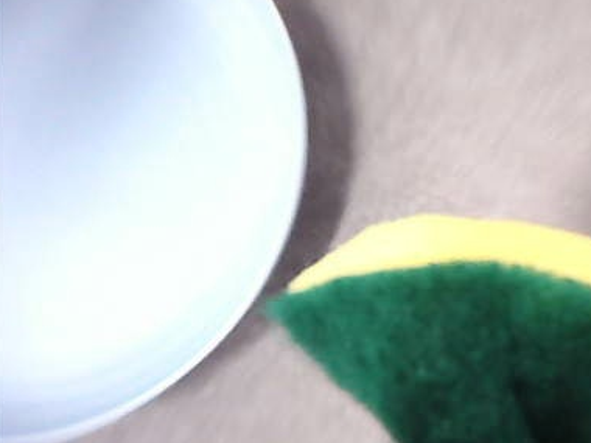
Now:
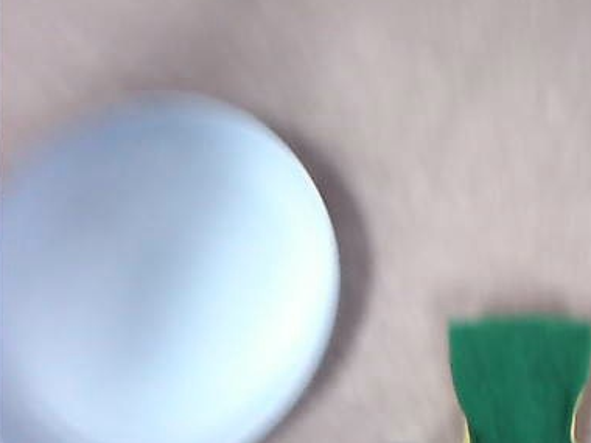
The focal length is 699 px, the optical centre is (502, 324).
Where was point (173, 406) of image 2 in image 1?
[47, 321]
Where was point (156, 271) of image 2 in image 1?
[25, 114]
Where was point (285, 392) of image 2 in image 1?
[216, 320]
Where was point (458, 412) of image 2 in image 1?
hidden
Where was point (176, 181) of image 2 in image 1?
out of view
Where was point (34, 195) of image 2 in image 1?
out of view
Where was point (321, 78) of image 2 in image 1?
out of view
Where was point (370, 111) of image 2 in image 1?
out of view
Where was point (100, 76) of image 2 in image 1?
out of view
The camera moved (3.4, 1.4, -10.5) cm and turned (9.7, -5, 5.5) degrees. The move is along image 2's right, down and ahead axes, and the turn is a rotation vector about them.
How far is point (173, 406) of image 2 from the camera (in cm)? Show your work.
In image 1: (47, 321)
Lens distortion: small
Corrected for the turn = (47, 321) rotated by (-9.7, 5, -5.5) degrees = (129, 477)
Disparity in y = 477 - 406 = 71 px
Pixels from centre = 477 - 324 = 153 px
Depth = (focal length * move down - pixels from centre * move ahead) / disparity = (699 * 1.4 - 153 * (-10.5)) / 71 = (978.6 - (-1606.5)) / 71 = 2585.1 / 71 = 36.4 cm
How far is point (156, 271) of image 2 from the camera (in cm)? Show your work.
In image 1: (25, 114)
Lens distortion: small
Corrected for the turn = (25, 114) rotated by (-9.7, 5, -5.5) degrees = (111, 285)
Disparity in x = 111 - 156 = -45 px
Pixels from centre = 111 - 502 = -391 px
Depth = (focal length * move right - pixels from centre * move ahead) / disparity = (699 * 3.4 - (-391) * (-10.5)) / (-45) = (2376.6 - 4105.5) / (-45) = -1728.9 / (-45) = 38.4 cm
